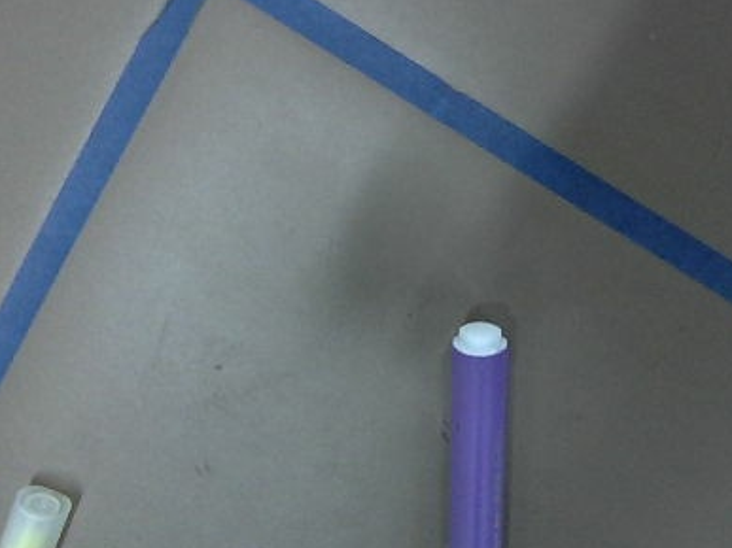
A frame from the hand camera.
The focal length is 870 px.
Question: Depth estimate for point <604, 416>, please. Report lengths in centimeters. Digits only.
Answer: 23.0

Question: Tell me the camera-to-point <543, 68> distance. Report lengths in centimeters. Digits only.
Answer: 20.7

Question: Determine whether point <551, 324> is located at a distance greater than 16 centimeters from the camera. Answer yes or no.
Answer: Yes

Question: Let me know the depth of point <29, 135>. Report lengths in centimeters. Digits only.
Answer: 22.9

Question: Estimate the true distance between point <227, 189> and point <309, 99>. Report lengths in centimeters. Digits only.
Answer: 3.1

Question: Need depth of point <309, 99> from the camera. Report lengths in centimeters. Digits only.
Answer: 21.6

